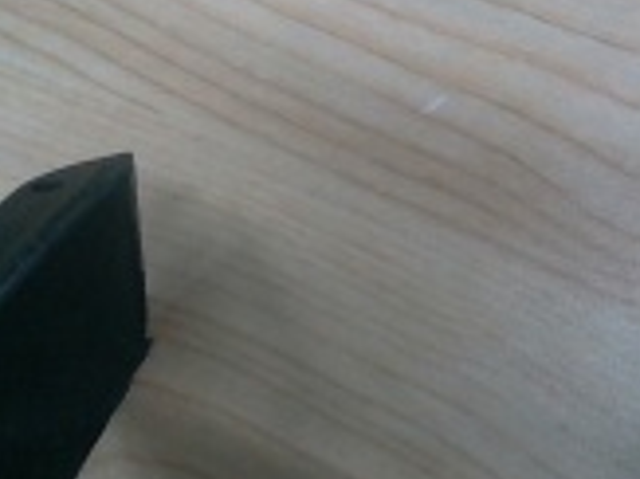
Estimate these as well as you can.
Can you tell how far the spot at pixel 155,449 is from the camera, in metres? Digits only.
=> 0.099
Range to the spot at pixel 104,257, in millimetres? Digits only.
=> 83
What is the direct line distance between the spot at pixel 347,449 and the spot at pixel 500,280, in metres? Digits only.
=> 0.027
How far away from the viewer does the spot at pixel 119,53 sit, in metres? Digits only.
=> 0.122
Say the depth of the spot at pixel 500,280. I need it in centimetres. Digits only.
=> 10.4
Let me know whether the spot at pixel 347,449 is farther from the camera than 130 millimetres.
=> nope
